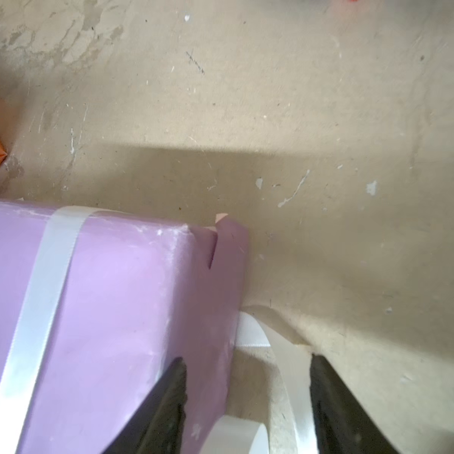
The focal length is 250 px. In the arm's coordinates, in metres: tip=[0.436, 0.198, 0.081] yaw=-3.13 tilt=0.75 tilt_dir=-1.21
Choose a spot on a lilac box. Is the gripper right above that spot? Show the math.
Lilac box: at (151, 301)
Spot straight below the gripper: (280, 341)
Offset right in the image ≈ -0.034 m
Offset up in the image ≈ 0.022 m
Image right, in the arm's axes = (cos(yaw), sin(yaw)) = (cos(-3.13), sin(-3.13)) = (-1.000, -0.012)
Image up, in the arm's axes = (-sin(yaw), cos(yaw)) = (0.012, -1.000)
Move = offset right × image right + offset up × image up = -0.034 × (-1.000, -0.012) + 0.022 × (0.012, -1.000) = (0.034, -0.022) m
New position = tip + move = (0.436, 0.198) + (0.034, -0.022) = (0.470, 0.176) m
Length of the move = √(0.034² + (-0.022)²) = 0.040 m
Lined up (within 0.02 m)? 0.040 ≥ 0.02, so no
